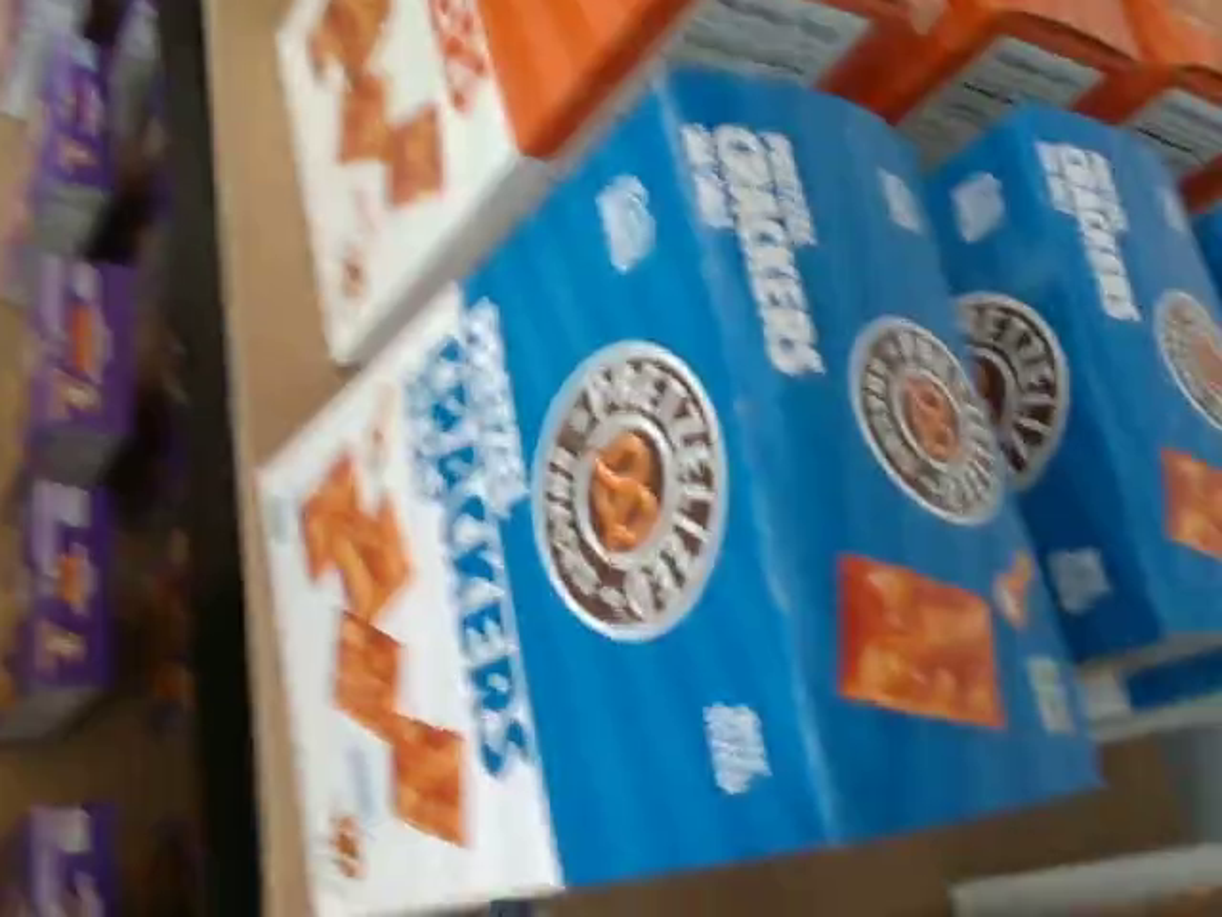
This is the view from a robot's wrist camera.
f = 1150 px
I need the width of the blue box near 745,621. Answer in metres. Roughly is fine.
0.14
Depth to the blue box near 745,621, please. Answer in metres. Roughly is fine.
0.19
